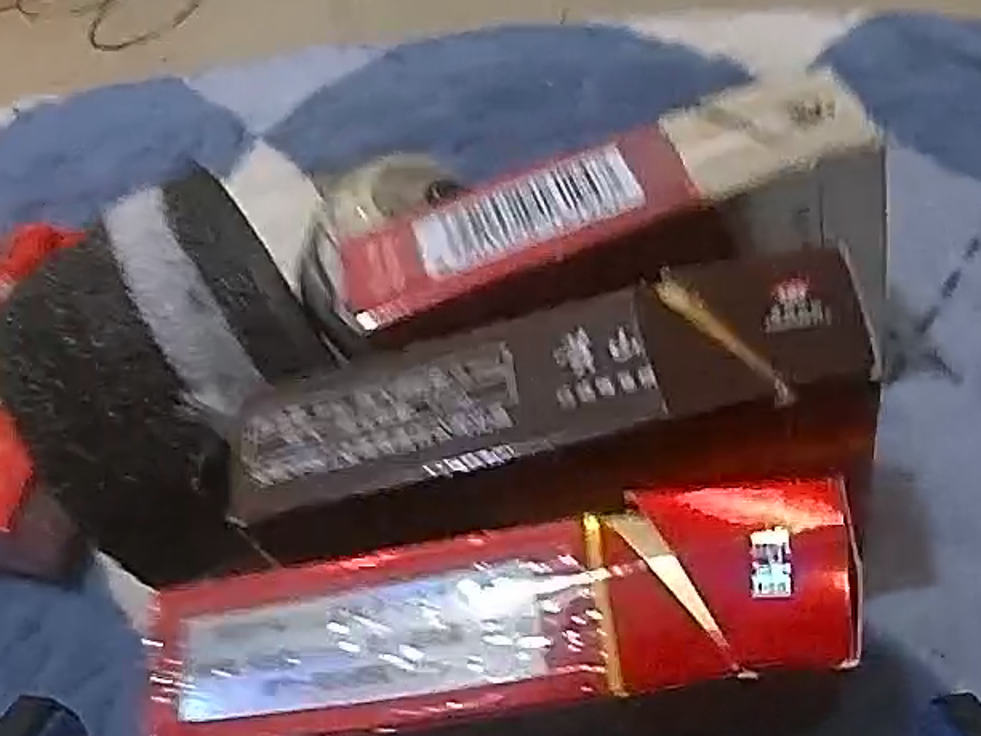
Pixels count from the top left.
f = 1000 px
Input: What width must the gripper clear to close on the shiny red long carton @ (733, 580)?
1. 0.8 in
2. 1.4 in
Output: 1
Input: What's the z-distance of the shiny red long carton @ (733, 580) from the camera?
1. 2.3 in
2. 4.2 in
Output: 2
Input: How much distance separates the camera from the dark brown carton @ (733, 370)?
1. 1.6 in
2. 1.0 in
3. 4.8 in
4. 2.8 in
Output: 3
